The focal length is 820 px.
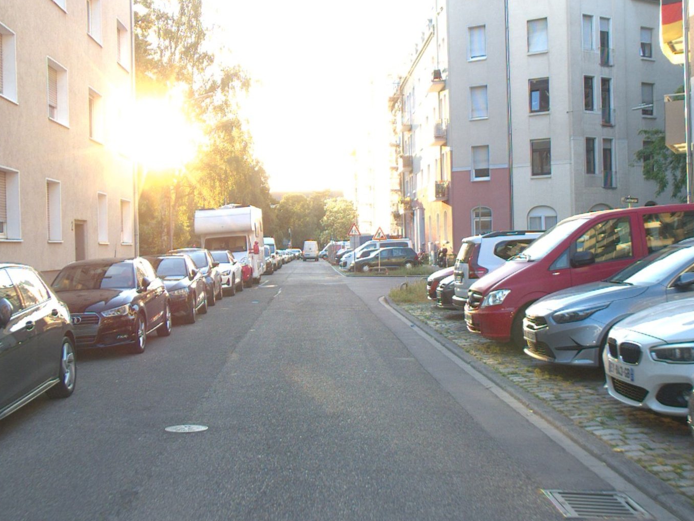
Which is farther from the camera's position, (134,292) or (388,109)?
(388,109)

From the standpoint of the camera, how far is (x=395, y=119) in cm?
7633

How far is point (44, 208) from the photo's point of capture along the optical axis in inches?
814

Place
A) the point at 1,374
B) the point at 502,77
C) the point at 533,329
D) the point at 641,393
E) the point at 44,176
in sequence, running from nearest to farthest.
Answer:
the point at 1,374 < the point at 641,393 < the point at 533,329 < the point at 44,176 < the point at 502,77

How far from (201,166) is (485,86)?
18.0 m

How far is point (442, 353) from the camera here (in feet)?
38.7

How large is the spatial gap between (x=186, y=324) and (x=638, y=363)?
10.8m

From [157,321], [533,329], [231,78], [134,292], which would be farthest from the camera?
[231,78]

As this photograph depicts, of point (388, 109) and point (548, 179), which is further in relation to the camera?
point (388, 109)

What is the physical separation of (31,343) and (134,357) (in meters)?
4.00

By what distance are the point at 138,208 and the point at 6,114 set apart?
13.4m

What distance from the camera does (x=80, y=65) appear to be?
79.5ft

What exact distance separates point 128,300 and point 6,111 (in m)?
8.48

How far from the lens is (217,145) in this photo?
149 feet

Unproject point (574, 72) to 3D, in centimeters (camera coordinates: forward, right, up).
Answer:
(4744, 1310, 1034)

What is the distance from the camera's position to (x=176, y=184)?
155 ft

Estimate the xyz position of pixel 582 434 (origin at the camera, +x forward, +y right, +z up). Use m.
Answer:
(6.78, 1.93, -1.36)

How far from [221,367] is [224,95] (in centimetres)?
3780

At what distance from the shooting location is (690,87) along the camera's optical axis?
62.5ft

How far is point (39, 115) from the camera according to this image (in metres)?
20.5

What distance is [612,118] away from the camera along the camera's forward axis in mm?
49208

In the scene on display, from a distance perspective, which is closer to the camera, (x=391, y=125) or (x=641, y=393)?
(x=641, y=393)

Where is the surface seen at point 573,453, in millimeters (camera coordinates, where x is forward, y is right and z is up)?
(6209, 1698, -1382)
